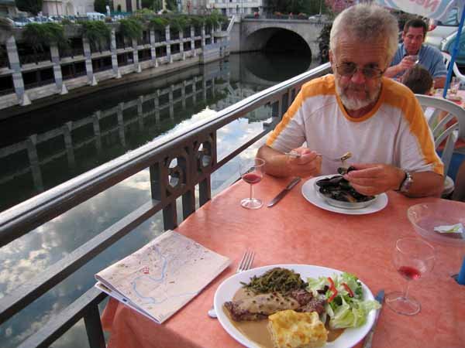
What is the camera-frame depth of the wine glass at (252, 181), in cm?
137.7
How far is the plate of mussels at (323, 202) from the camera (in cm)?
135.3
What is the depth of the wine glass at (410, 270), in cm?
90.7
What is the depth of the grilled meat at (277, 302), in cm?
83.0
